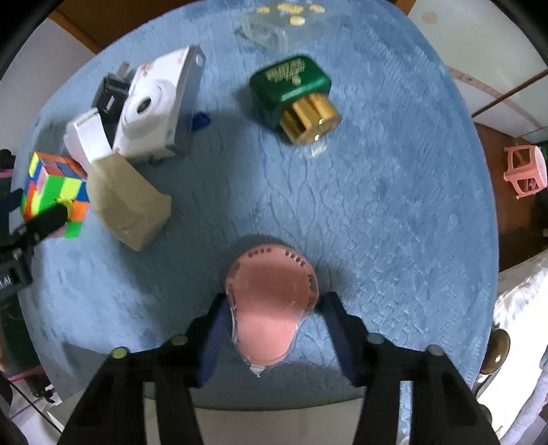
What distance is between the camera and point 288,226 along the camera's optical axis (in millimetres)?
116

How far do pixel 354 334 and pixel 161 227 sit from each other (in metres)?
0.11

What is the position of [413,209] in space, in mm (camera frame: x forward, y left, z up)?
(112, -85, 9)

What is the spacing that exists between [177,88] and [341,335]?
158 mm

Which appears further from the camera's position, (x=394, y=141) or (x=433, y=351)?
(x=394, y=141)

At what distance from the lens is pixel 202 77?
12.3cm

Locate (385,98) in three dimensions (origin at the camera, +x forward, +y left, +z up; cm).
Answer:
(11.5, -7.4, 8.7)

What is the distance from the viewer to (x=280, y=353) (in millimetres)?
97

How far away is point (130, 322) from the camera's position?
12.0 cm

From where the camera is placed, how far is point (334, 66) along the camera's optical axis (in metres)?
0.12

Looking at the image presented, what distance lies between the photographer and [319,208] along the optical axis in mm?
116

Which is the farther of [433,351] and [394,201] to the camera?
[394,201]

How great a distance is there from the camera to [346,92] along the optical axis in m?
0.12

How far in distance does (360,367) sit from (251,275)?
0.06 meters

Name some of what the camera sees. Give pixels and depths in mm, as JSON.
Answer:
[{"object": "blue-covered counter", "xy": [379, 205], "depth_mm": 113}, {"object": "pink disc", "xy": [271, 302], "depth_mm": 97}]

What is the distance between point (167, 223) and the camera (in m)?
0.12

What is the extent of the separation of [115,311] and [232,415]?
0.12 meters

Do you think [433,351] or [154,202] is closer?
[433,351]
